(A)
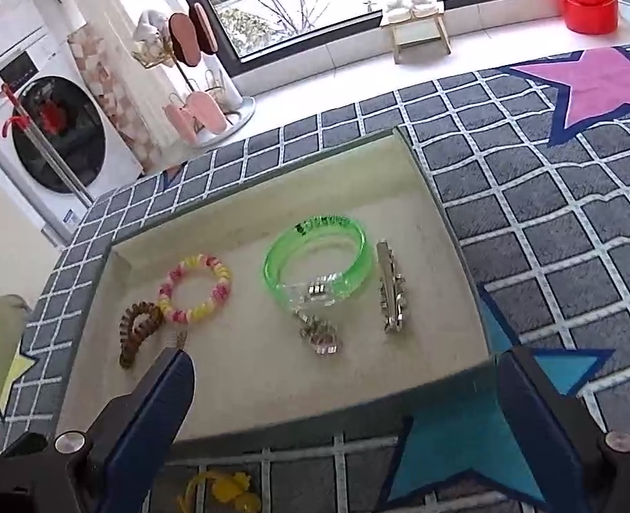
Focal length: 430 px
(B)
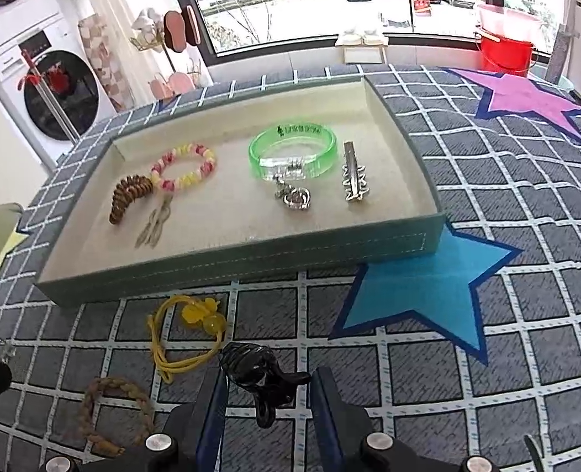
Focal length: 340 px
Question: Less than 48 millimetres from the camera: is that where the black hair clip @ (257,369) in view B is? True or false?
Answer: False

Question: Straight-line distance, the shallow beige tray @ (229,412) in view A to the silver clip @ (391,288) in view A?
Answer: 125 millimetres

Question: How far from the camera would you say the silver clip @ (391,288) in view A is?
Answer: 252 millimetres

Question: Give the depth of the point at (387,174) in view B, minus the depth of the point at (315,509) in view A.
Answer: 67 millimetres

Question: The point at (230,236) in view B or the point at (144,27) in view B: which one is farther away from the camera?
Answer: The point at (144,27) in view B

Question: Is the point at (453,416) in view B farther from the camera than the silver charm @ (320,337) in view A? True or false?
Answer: False

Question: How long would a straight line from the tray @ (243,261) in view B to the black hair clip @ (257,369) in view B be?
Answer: 88 millimetres

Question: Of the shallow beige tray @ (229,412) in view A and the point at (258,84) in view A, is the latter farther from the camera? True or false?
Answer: True

